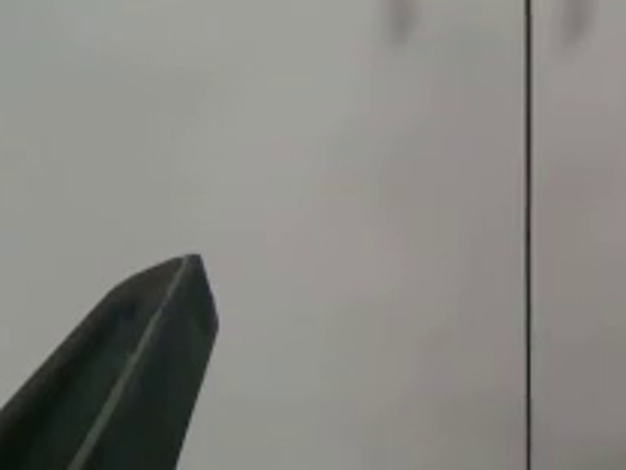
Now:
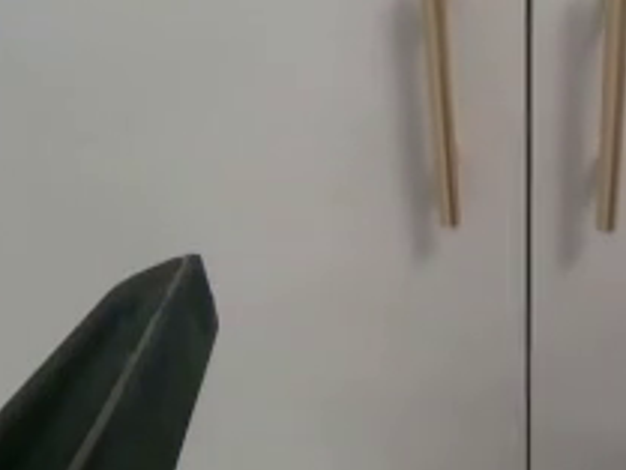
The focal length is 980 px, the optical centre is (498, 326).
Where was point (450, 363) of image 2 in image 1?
[436, 181]
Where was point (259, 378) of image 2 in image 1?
[212, 205]
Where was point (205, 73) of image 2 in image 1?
out of view
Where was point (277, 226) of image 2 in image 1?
out of view
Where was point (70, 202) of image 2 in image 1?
out of view
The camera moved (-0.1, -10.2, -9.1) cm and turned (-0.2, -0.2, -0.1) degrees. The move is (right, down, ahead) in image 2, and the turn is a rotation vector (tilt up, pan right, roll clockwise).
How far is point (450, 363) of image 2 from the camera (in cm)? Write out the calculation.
Match in image 1: (436, 181)
Lens distortion: small
With the camera's turn undone = (436, 181) rotated by (0.2, 0.2, 0.1) degrees = (440, 177)
Disparity in y = 177 - 363 = -186 px
Pixels from centre = 177 - 326 = -149 px
Depth = (focal length * move down - pixels from centre * move ahead) / disparity = (980 * (-10.2) - (-149) * (-9.1)) / (-186) = (-9996 - 1355.9) / (-186) = -11351.9 / (-186) = 61.0 cm
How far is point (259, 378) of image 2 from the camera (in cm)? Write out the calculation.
Match in image 1: (212, 205)
Lens distortion: small
With the camera's turn undone = (212, 205) rotated by (0.2, 0.2, 0.1) degrees = (216, 201)
Disparity in y = 201 - 378 = -177 px
Pixels from centre = 201 - 326 = -125 px
Depth = (focal length * move down - pixels from centre * move ahead) / disparity = (980 * (-10.2) - (-125) * (-9.1)) / (-177) = (-9996 - 1137.5) / (-177) = -11133.5 / (-177) = 62.9 cm
